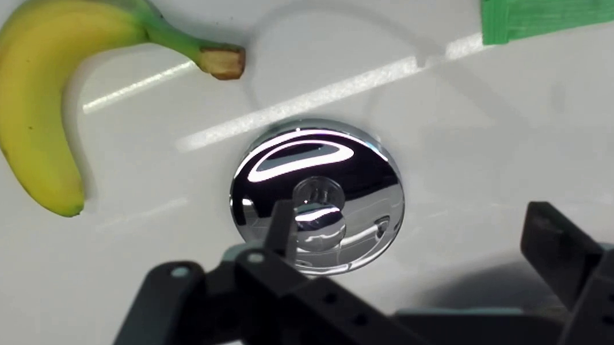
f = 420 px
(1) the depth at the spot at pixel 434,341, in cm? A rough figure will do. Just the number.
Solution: 9
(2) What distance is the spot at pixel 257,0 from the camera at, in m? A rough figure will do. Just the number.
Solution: 0.26
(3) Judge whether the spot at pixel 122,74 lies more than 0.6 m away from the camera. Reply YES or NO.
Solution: NO
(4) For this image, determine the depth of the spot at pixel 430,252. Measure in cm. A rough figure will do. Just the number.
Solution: 34
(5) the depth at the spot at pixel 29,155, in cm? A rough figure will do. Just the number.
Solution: 29
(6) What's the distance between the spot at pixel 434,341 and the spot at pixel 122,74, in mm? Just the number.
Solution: 272
